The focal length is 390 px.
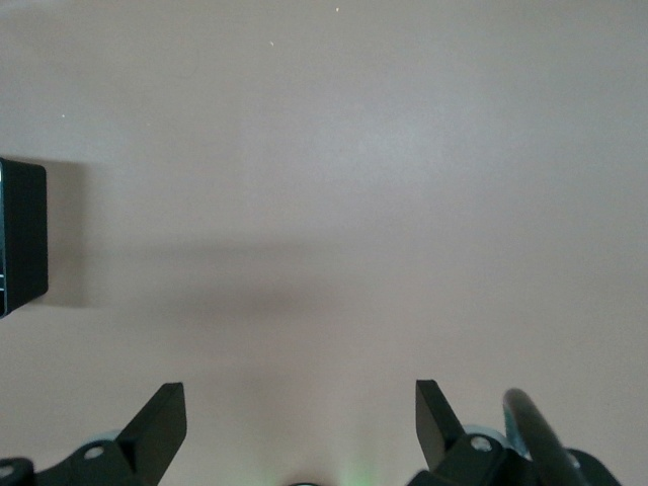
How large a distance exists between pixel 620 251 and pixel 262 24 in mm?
705

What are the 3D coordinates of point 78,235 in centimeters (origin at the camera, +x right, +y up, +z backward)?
(-42.7, 1.6, -66.9)

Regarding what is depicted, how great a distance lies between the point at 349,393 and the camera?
708 millimetres

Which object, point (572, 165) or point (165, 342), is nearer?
point (572, 165)

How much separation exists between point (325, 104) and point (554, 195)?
410 millimetres

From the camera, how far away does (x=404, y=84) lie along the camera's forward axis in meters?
0.628

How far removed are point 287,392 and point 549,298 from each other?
49.3 cm

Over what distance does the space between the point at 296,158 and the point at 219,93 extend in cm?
16.2

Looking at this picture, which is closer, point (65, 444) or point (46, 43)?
point (46, 43)

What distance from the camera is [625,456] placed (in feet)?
2.366

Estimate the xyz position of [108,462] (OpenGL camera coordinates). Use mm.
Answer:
(-56, -56, -100)

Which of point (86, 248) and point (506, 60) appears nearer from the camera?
point (506, 60)

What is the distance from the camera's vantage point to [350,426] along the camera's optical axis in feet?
2.356

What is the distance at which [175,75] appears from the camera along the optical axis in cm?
62.9

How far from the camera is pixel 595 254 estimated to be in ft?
2.183

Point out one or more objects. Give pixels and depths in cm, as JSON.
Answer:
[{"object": "box", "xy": [20, 233], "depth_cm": 58.9}]

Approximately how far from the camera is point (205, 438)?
0.724 meters

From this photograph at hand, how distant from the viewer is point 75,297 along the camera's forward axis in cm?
68.5
